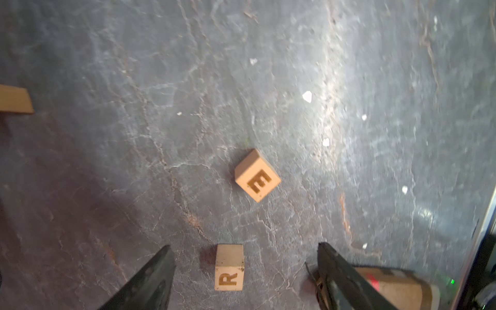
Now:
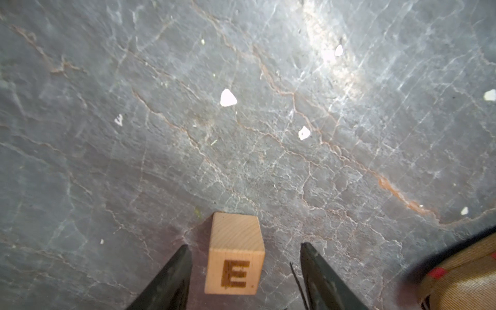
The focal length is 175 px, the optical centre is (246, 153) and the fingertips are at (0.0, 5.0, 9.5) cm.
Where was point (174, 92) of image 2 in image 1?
[288, 72]
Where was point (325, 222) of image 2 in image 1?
[301, 200]
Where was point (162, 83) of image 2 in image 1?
[286, 64]
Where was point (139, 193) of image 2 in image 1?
[227, 104]
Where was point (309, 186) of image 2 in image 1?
[309, 172]
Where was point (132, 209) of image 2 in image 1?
[215, 110]
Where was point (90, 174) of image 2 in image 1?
[212, 72]
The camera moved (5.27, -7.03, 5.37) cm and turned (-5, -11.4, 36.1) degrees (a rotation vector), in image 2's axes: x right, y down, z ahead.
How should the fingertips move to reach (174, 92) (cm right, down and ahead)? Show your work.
Match in image 1: (288, 72)
Lens distortion: small
Without the rotation = (288, 72) rotated by (5, 11.4, -36.1) degrees = (260, 29)
Parallax in x = 260 - 174 = 86 px
Pixels from centre = 260 - 246 = 14 px
Depth = (focal length · move right - pixels from centre · move ahead) / parallax = (175 · 5.27 - 14 · 5.37) / 86 = (922.25 - 75.18) / 86 = 847.07 / 86 = 9.8 cm
Right of the camera ≈ -4.1 cm
Down from the camera ≈ -3.2 cm
From the fingertips = (right, down, depth) - fingertips = (-4.1, -3.2, 9.8) - (0.0, 5.0, 9.5) = (-4.1, -8.2, 0.3) cm
Would the fingertips close on that exact spot? no
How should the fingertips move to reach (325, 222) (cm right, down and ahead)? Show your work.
Match in image 1: (301, 200)
Lens distortion: small
Without the rotation = (301, 200) rotated by (5, 11.4, -36.1) degrees = (354, 133)
Parallax in y = 133 - 222 = -89 px
Pixels from centre = 133 - 153 = -20 px
Depth = (focal length · move down - pixels from centre · move ahead) / parallax = (175 · (-7.03) - (-20) · 5.37) / (-89) = (-1230.25 - (-107.4)) / (-89) = -1122.85 / (-89) = 12.6 cm
Right of the camera ≈ 5.8 cm
Down from the camera ≈ 4.7 cm
From the fingertips = (right, down, depth) - fingertips = (5.8, 4.7, 12.6) - (0.0, 5.0, 9.5) = (5.8, -0.3, 3.1) cm
Would the fingertips close on that exact spot? no
